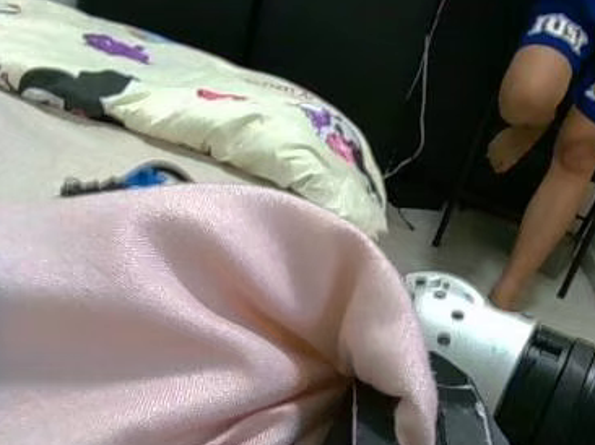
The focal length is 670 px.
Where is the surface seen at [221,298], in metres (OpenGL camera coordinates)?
(-0.010, -0.011, -0.093)

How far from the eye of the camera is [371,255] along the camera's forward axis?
0.090 metres

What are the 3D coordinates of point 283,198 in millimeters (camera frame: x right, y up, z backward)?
(-2, 3, -95)

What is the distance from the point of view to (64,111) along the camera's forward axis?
0.907 metres

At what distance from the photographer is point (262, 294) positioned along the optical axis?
9.2 centimetres

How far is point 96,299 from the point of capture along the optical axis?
0.085 meters

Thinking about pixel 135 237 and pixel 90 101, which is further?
pixel 90 101

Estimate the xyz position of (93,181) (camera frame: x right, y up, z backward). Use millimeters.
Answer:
(-234, 47, -790)

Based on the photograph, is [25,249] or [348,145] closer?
[25,249]

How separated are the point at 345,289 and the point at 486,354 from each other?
6.55 inches

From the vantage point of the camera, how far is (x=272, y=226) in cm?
9.4

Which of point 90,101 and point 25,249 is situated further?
point 90,101

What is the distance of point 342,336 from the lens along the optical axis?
8.9cm

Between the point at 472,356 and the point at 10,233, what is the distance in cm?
19.0

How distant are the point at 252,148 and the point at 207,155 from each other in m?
0.061

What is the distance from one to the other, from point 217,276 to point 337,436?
0.091ft

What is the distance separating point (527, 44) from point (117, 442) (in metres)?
1.416

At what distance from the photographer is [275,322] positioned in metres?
0.094

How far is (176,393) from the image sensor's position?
3.40 inches

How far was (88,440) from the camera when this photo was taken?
0.263 feet

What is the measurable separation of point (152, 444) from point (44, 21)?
1075mm
